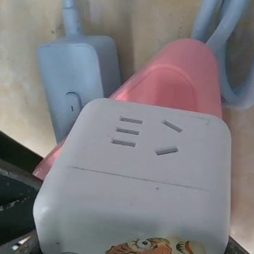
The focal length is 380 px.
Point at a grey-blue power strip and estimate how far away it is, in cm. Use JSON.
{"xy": [76, 81], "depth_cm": 22.7}
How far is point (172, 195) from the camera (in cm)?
10.7
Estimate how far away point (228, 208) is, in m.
0.110
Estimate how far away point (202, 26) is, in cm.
18.8
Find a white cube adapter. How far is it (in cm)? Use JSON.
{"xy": [137, 208], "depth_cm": 10.4}
